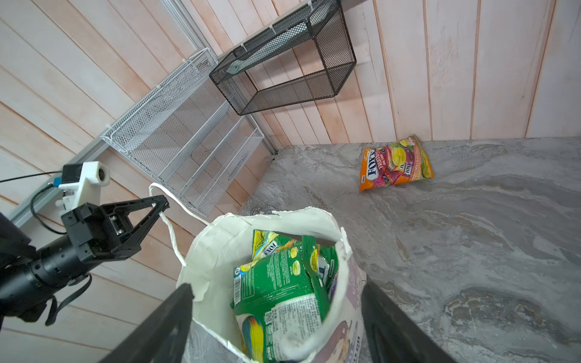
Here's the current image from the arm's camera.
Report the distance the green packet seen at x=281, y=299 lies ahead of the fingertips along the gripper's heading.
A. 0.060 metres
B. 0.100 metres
B
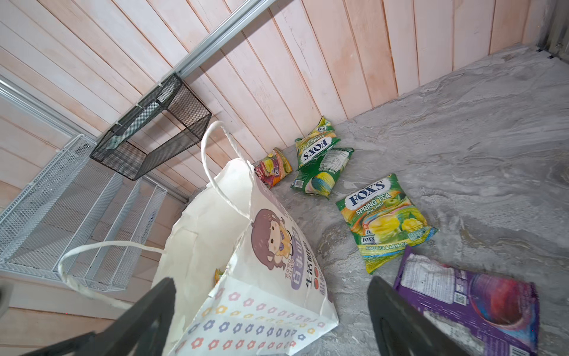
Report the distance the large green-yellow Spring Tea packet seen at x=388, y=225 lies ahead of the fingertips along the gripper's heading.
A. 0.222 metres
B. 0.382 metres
A
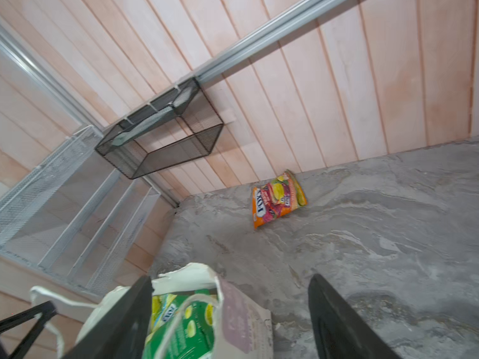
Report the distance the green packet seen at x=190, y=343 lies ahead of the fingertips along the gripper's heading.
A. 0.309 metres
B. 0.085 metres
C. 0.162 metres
B
